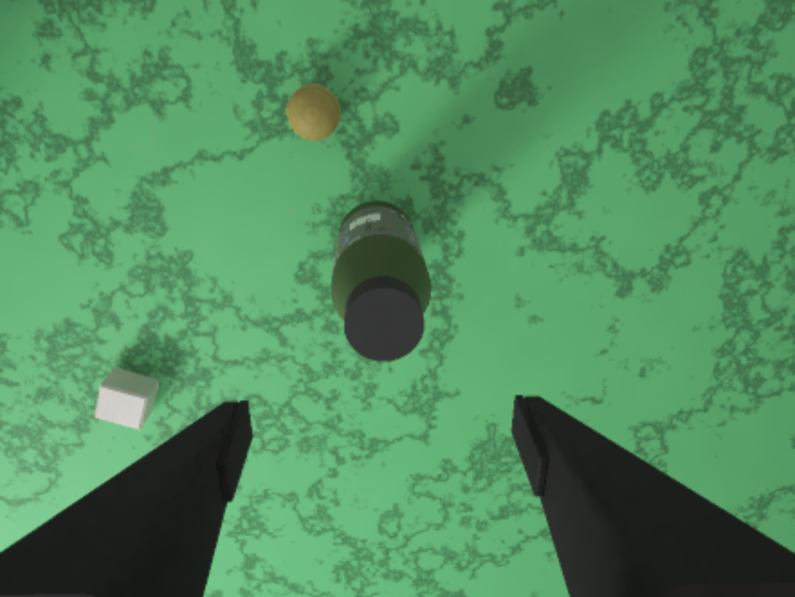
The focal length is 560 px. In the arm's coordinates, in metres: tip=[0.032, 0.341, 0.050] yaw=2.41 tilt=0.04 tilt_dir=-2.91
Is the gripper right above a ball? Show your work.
Ball: at (314, 112)
Where the gripper would land: (376, 324)
Error right in the picture ≈ -0.025 m
Error up in the picture ≈ 0.069 m
Picture right, in the arm's axes = (cos(yaw), sin(yaw)) = (cos(2.41), sin(2.41)) = (-0.744, 0.668)
Picture up, in the arm's axes = (-sin(yaw), cos(yaw)) = (-0.668, -0.744)
Move = error right · picture right + error up · picture up = -0.025 · (-0.744, 0.668) + 0.069 · (-0.668, -0.744) = (-0.027, -0.068) m
New position = tip + move = (0.032, 0.341) + (-0.027, -0.068) = (0.005, 0.273) m
Length of the move = √((-0.027)² + (-0.068)²) = 0.073 m
Lined up (within 0.02 m)? 0.073 ≥ 0.02, so no
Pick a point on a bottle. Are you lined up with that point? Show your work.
Bottle: at (381, 282)
Where the gripper would land: (376, 324)
Error right in the picture ≈ 0.003 m
Error up in the picture ≈ 0.015 m
Picture right, in the arm's axes = (cos(yaw), sin(yaw)) = (cos(2.41), sin(2.41)) = (-0.744, 0.668)
Picture up, in the arm's axes = (-sin(yaw), cos(yaw)) = (-0.668, -0.744)
Move = error right · picture right + error up · picture up = 0.003 · (-0.744, 0.668) + 0.015 · (-0.668, -0.744) = (-0.012, -0.009) m
New position = tip + move = (0.032, 0.341) + (-0.012, -0.009) = (0.020, 0.332) m
Length of the move = √((-0.012)² + (-0.009)²) = 0.015 m
Lined up (within 0.02 m)? 0.015 < 0.02, so yes
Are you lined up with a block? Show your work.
Block: at (127, 397)
Where the gripper would land: (376, 324)
Error right in the picture ≈ -0.145 m
Error up in the picture ≈ -0.085 m
Picture right, in the arm's axes = (cos(yaw), sin(yaw)) = (cos(2.41), sin(2.41)) = (-0.744, 0.668)
Picture up, in the arm's axes = (-sin(yaw), cos(yaw)) = (-0.668, -0.744)
Move = error right · picture right + error up · picture up = -0.145 · (-0.744, 0.668) + (-0.085) · (-0.668, -0.744) = (0.165, -0.034) m
New position = tip + move = (0.032, 0.341) + (0.165, -0.034) = (0.197, 0.307) m
Length of the move = √(0.165² + (-0.034)²) = 0.168 m
Lined up (within 0.02 m)? 0.168 ≥ 0.02, so no
